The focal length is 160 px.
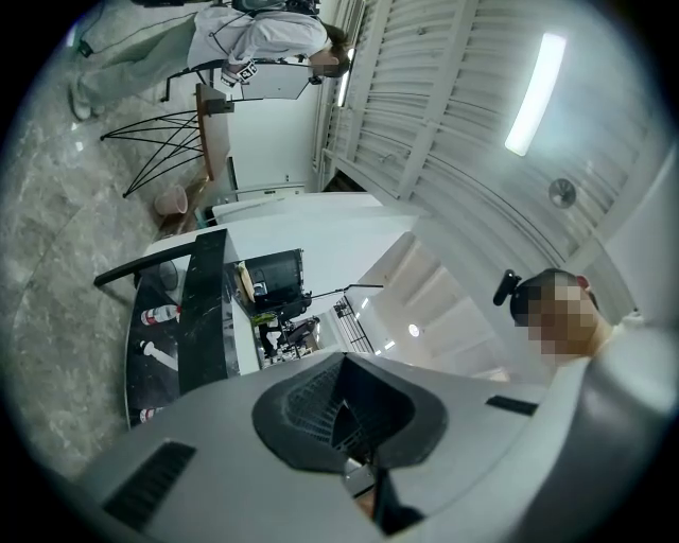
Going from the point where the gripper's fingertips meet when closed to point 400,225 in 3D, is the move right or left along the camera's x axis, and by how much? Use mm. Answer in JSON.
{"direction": "right", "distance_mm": 695}

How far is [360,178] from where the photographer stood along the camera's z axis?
2.660 m

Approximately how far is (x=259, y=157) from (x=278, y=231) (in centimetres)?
399.8

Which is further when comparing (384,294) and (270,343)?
(384,294)

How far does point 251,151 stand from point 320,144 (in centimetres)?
185.1

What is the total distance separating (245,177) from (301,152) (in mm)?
1759

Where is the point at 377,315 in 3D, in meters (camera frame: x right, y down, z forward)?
(1.852, 2.185, 8.061)

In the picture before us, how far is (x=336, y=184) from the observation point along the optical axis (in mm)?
3498

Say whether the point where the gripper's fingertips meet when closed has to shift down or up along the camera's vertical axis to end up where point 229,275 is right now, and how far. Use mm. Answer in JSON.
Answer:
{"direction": "up", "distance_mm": 47}

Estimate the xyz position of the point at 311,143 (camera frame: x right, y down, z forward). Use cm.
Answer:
(-85.4, -369.7, 377.1)

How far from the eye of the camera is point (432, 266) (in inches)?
234.37

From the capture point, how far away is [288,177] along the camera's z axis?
14.170ft

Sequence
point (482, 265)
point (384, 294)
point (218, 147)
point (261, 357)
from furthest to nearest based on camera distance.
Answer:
point (384, 294), point (482, 265), point (218, 147), point (261, 357)

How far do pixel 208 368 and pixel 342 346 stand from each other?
6972mm

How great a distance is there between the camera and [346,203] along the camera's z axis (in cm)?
234.9

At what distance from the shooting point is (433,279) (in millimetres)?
6016

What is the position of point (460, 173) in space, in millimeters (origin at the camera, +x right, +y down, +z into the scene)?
(1340, -1128, 1375)

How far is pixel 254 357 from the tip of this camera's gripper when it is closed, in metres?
0.751

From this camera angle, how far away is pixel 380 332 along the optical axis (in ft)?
23.691

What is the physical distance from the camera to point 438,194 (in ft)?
5.647

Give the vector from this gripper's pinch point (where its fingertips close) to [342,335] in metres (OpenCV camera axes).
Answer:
(0.022, 2.756, 6.838)

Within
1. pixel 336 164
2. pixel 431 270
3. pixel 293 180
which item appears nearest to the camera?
pixel 336 164

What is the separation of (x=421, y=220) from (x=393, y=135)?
1534 mm

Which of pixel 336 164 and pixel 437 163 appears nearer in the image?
pixel 437 163

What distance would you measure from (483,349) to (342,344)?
554.3 centimetres

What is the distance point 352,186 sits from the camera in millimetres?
3167

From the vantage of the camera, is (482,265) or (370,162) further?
(370,162)
